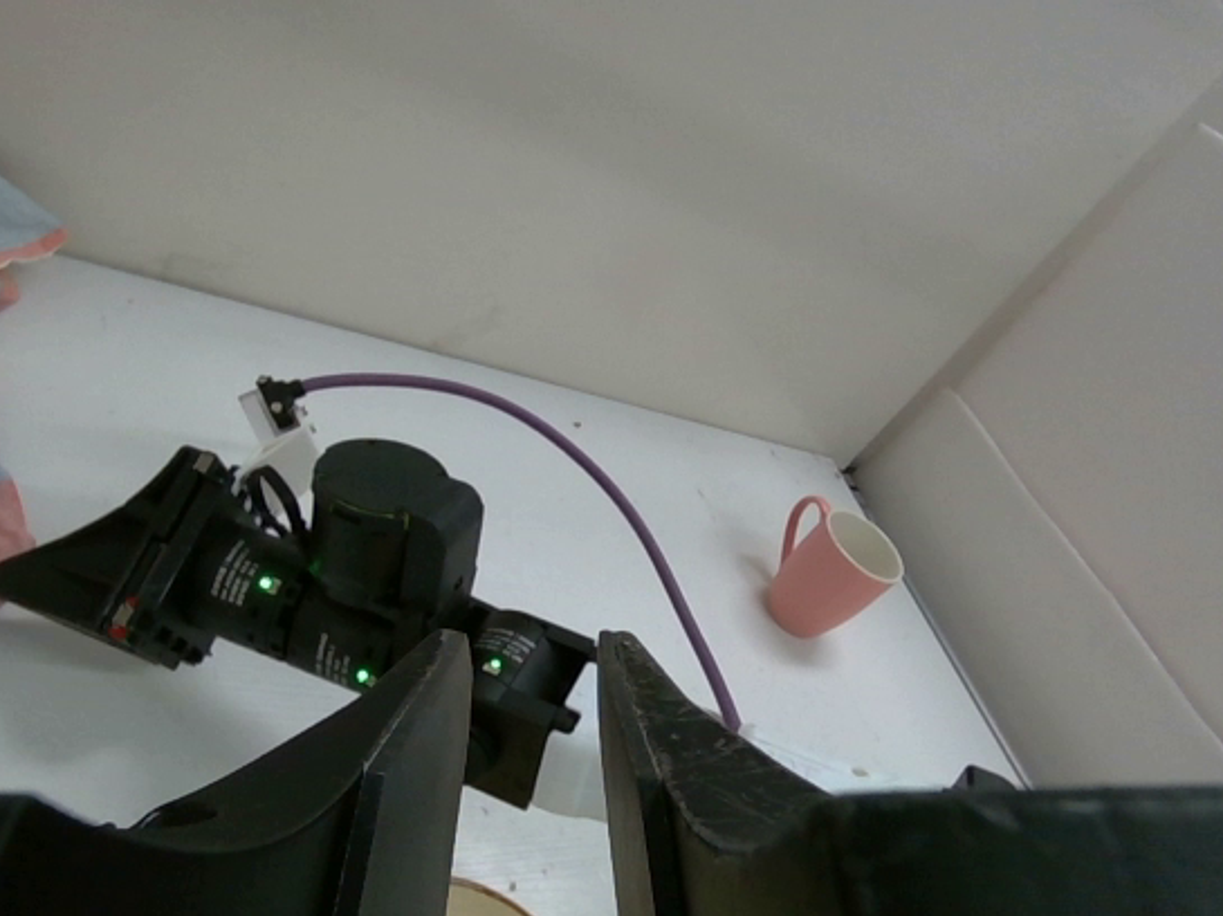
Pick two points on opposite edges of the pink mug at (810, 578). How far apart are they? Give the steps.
True span: about 11.9 cm
Edge pixels: (773, 616), (868, 521)
Apparent span = sqrt((868 - 773)^2 + (616 - 521)^2) = 134 px
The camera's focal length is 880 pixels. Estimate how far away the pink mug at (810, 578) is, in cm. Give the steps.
Distance from the camera = focal length * true span / apparent span = 880 * 11.9 / 134 = 78.1 cm
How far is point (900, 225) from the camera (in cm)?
82.4
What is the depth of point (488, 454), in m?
0.749
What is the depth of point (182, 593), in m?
0.403
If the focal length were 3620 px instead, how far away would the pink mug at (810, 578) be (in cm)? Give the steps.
Distance from the camera = focal length * true span / apparent span = 3620 * 11.9 / 134 = 321.5 cm
